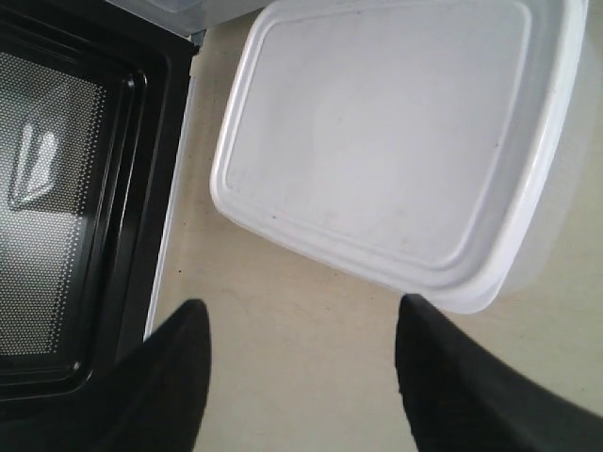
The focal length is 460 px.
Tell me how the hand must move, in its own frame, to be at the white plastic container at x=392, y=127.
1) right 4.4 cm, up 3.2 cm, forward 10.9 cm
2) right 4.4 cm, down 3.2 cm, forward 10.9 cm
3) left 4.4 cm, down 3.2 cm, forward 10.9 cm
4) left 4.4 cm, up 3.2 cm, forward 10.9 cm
1
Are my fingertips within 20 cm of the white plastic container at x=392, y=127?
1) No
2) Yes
2
